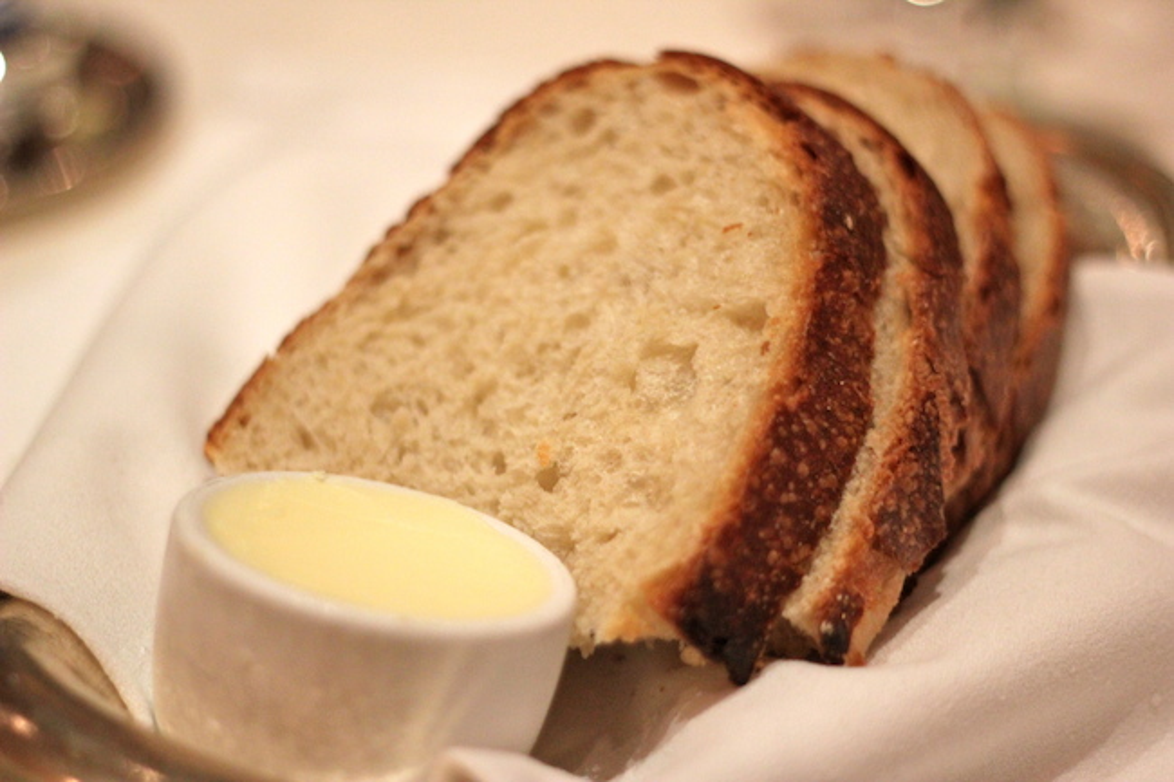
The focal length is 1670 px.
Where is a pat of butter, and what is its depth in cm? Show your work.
Location: (378, 548)
Opposite edges: (204, 508), (551, 587)
Size in the image = sqrt((551 - 204)^2 + (587 - 508)^2) = 356 px
Actual size ≈ 5.2 cm
Depth = focal length * actual size / size in the image = 1670 * 5.2 / 356 = 24.4 cm
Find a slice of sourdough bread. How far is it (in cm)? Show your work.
Location: (613, 345)
Opposite edges: (206, 443), (878, 286)
Size in the image = sqrt((878 - 206)^2 + (443 - 286)^2) = 690 px
Actual size ≈ 11.6 cm
Depth = focal length * actual size / size in the image = 1670 * 11.6 / 690 = 28.1 cm
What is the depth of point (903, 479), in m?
0.256
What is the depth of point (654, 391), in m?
0.269
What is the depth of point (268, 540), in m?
0.238
